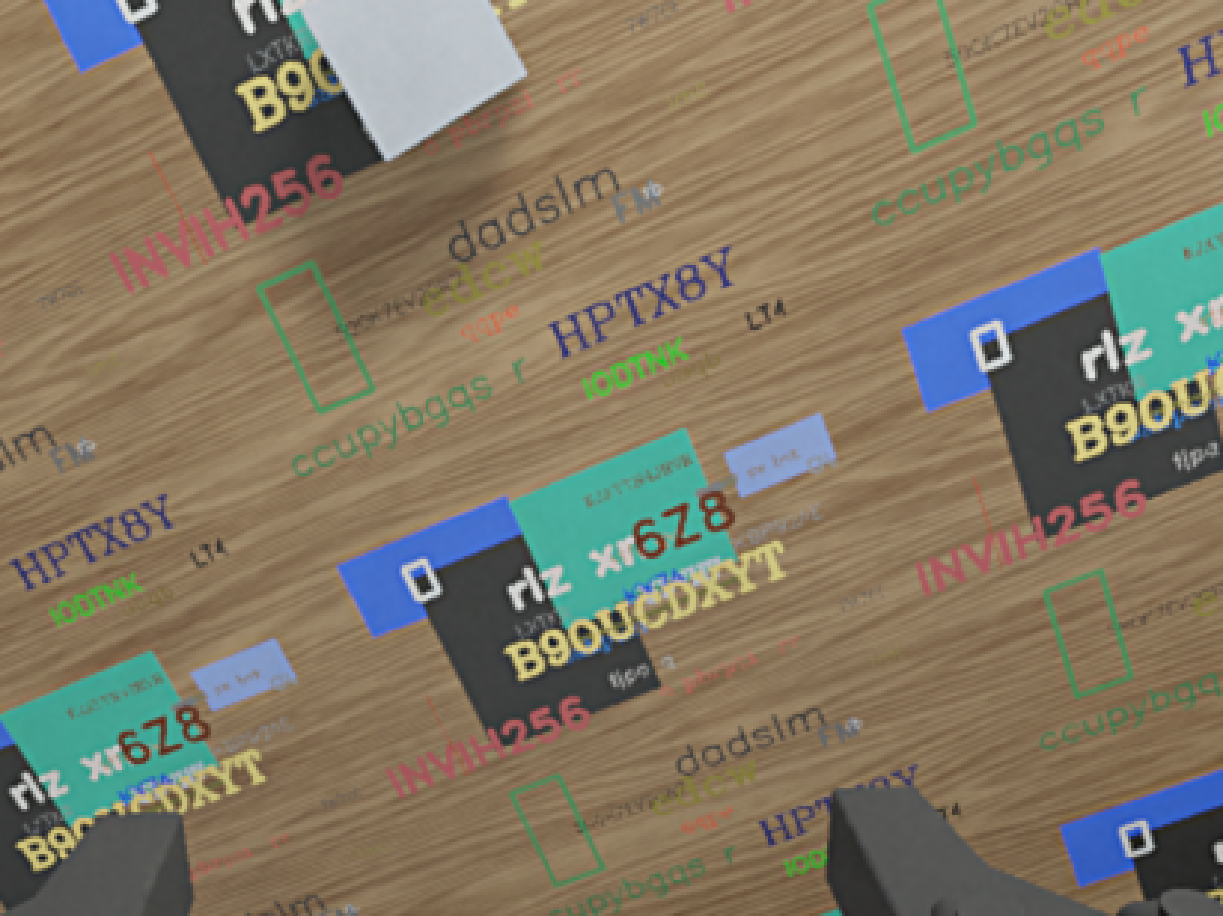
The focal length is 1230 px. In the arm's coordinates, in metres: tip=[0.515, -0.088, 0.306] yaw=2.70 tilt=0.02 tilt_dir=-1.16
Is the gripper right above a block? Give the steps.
Block: pixel (415, 40)
Where the gripper would land: (500, 300)
Gap right in the image ≈ -0.022 m
Gap up in the image ≈ 0.082 m
Image right, in the arm's axes = (cos(yaw), sin(yaw)) = (cos(2.70), sin(2.70)) = (-0.904, 0.427)
Image up, in the arm's axes = (-sin(yaw), cos(yaw)) = (-0.427, -0.904)
Move = gap right * image right + gap up * image up = -0.022 * (-0.904, 0.427) + 0.082 * (-0.427, -0.904) = (-0.015, -0.084) m
Goal = tip + move = (0.515, -0.088) + (-0.015, -0.084) = (0.500, -0.172) m
Length of the move = sqrt((-0.015)^2 + (-0.084)^2) = 0.085 m
Lined up (within 0.02 m)? 0.085 >= 0.02, so no
